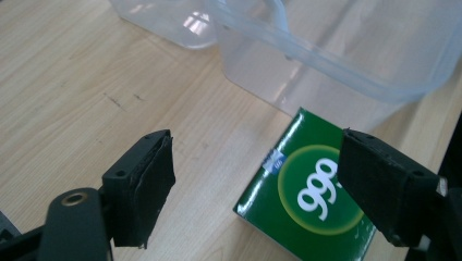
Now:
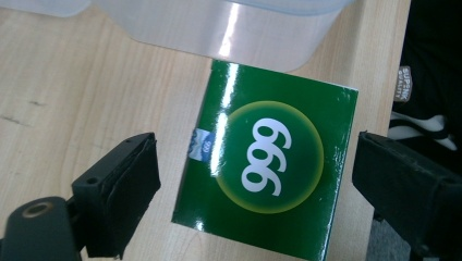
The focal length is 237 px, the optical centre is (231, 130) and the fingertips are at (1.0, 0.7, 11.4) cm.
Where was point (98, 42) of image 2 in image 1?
[201, 72]
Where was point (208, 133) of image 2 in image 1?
[282, 155]
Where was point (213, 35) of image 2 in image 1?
[290, 95]
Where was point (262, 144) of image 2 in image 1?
[321, 177]
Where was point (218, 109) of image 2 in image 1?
[294, 140]
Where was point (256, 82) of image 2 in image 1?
[327, 132]
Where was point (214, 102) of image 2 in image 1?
[292, 135]
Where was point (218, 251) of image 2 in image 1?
out of view
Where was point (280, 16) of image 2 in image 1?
[353, 95]
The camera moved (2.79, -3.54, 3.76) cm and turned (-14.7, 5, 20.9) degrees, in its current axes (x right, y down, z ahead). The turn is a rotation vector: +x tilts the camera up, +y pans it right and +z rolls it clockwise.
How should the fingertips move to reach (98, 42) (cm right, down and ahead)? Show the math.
In image 1: (201, 72)
Lens distortion: small
With the camera's turn undone = (201, 72) rotated by (14.7, -5, -20.9) degrees = (143, 22)
Parallax in x = 143 - 98 = 45 px
Pixels from centre = 143 - 231 = -88 px
Depth = (focal length * move right - pixels from centre * move ahead) / parallax = (237 * 2.79 - (-88) * 3.76) / 45 = (661.23 - (-330.88)) / 45 = 992.11 / 45 = 22.0 cm
Right of the camera = (x - centre x) * depth / focal length = (98 - 231) * 22.0 / 237 = -12.3 cm
Down from the camera = (y - centre y) * depth / focal length = (42 - 130) * 22.0 / 237 = -8.2 cm
From the fingertips = (right, down, depth) - fingertips = (-12.3, -8.2, 22.0) - (1.0, 0.7, 11.4) = (-13.3, -8.9, 10.6) cm
Is that point where the fingertips would close? no
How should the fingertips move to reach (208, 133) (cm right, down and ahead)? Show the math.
In image 1: (282, 155)
Lens distortion: small
With the camera's turn undone = (282, 155) rotated by (14.7, -5, -20.9) degrees = (256, 79)
Parallax in y = 79 - 133 = -54 px
Pixels from centre = 79 - 130 = -51 px
Depth = (focal length * move down - pixels from centre * move ahead) / parallax = (237 * (-3.54) - (-51) * 3.76) / (-54) = (-838.98 - (-191.76)) / (-54) = -647.22 / (-54) = 12.0 cm
Right of the camera = (x - centre x) * depth / focal length = (208 - 231) * 12.0 / 237 = -1.2 cm
Down from the camera = (y - centre y) * depth / focal length = (133 - 130) * 12.0 / 237 = 0.2 cm
From the fingertips = (right, down, depth) - fingertips = (-1.2, 0.2, 12.0) - (1.0, 0.7, 11.4) = (-2.2, -0.5, 0.6) cm
Is that point where the fingertips would close? maybe
